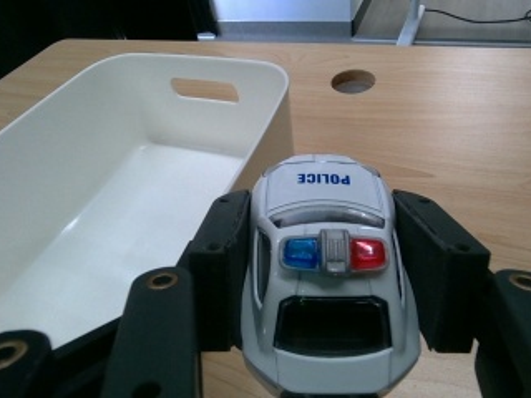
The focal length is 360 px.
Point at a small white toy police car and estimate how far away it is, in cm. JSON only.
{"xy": [331, 330], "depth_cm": 7.5}
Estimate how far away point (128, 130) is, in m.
0.361
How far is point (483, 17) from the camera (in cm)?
168.1
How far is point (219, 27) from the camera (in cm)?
195.1
